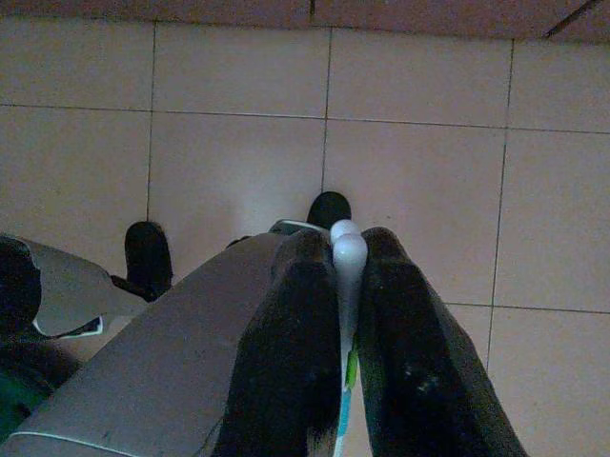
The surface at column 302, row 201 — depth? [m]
Close to 0.645 m.
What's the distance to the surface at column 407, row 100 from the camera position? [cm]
Looks like 62.8 cm.
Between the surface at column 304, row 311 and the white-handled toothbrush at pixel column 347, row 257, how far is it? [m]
Best guess: 0.020 m.
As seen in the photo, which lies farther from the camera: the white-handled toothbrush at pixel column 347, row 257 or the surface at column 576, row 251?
The surface at column 576, row 251 lies farther out.
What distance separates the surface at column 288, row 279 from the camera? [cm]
I'd estimate 7.2 cm.
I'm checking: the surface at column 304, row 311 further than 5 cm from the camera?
yes
